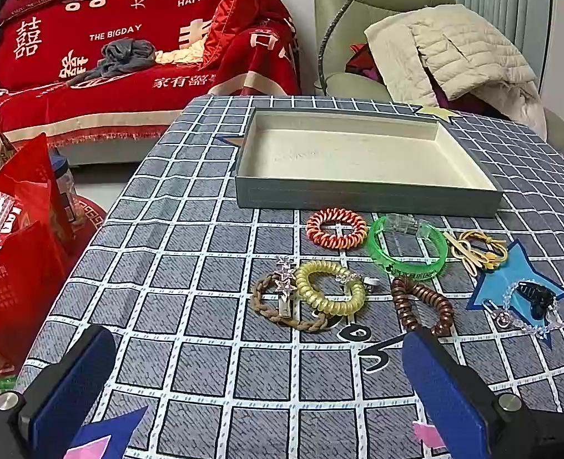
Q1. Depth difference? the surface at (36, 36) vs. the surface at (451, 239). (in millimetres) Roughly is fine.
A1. 1091

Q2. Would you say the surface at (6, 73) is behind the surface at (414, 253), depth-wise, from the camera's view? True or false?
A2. true

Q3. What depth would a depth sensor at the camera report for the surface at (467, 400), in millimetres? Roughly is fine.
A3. 68

